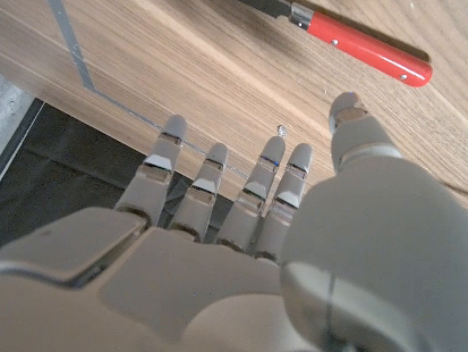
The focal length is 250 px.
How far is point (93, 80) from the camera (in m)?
0.38
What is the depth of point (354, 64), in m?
0.19
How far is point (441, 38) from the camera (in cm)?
14.9
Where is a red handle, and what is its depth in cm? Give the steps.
Pixel: (384, 57)
Edges: (311, 20), (428, 79)
Size in pixels = √((428 − 311)² + (79 − 20)²) = 131 px
True size ≈ 8.3 cm
Distance = focal length × true size ÷ size in pixels = 250 × 8.3 ÷ 131 = 15.8 cm
